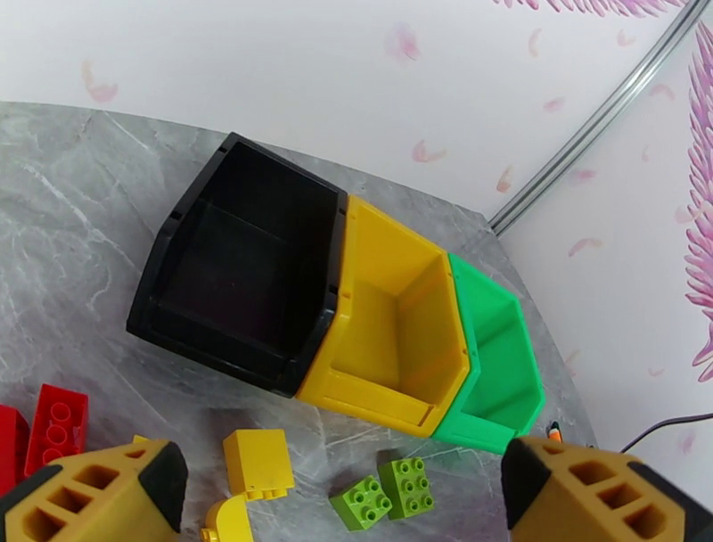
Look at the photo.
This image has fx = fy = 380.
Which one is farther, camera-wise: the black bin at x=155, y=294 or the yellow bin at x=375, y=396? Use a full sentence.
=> Between the black bin at x=155, y=294 and the yellow bin at x=375, y=396, the more distant from the lens is the yellow bin.
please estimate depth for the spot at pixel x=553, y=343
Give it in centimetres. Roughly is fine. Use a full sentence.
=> From the lens, the spot at pixel x=553, y=343 is about 60 centimetres away.
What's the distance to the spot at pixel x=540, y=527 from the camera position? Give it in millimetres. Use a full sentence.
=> The camera is separated from the spot at pixel x=540, y=527 by 65 millimetres.
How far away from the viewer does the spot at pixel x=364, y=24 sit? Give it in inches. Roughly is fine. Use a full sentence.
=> The z-distance from the camera to the spot at pixel x=364, y=24 is 14 inches.
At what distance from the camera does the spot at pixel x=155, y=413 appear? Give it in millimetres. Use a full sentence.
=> The z-distance from the camera to the spot at pixel x=155, y=413 is 205 millimetres.
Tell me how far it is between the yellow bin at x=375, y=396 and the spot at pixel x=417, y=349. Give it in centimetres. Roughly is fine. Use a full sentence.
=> In the real scene, the yellow bin at x=375, y=396 and the spot at pixel x=417, y=349 are separated by 9 centimetres, point to point.
